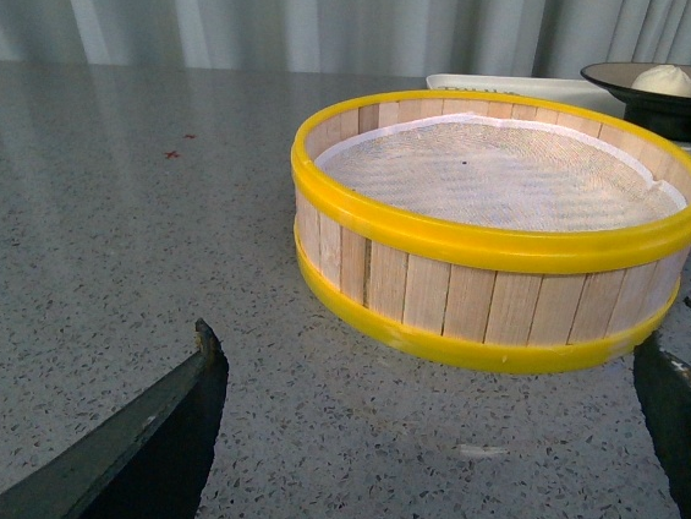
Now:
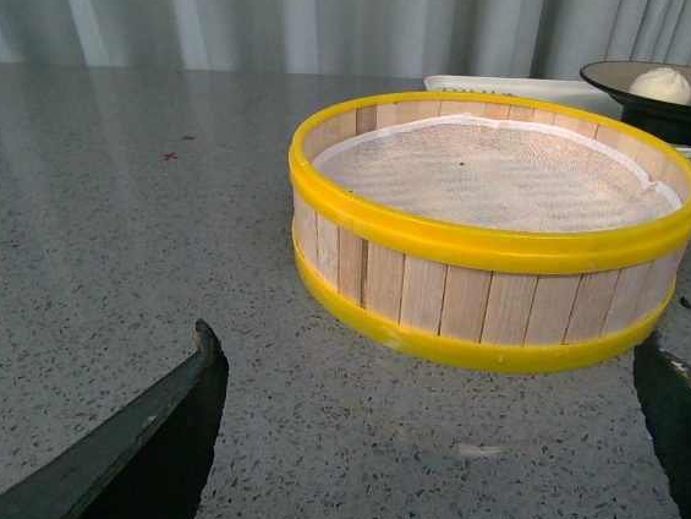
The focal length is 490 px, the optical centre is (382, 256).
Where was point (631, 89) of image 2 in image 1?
[634, 85]
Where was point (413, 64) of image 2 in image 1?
[415, 63]
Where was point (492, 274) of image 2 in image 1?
[496, 274]
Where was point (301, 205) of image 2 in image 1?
[303, 203]
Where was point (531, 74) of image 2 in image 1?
[533, 72]
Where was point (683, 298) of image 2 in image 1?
[687, 298]
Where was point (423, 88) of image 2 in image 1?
[425, 87]
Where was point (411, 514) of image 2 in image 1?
[415, 516]
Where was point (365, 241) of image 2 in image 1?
[368, 240]
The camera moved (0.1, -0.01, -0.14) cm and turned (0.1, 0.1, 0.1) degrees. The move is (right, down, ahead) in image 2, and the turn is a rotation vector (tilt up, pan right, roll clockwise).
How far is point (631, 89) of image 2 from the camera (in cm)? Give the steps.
In image 1: (634, 85)
Lens distortion: small
With the camera's turn undone = (634, 85) rotated by (-0.1, -0.1, -0.1) degrees = (632, 86)
Parallax in y = 86 - 89 = -3 px, too small to triangulate
Depth by eye ≈ 49.4 cm
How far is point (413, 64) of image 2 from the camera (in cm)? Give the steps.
In image 1: (415, 63)
Lens distortion: small
With the camera's turn undone = (415, 63) rotated by (-0.1, -0.1, -0.1) degrees = (414, 64)
Parallax in x = 414 - 413 = 1 px, too small to triangulate
Depth by eye ≈ 71.4 cm
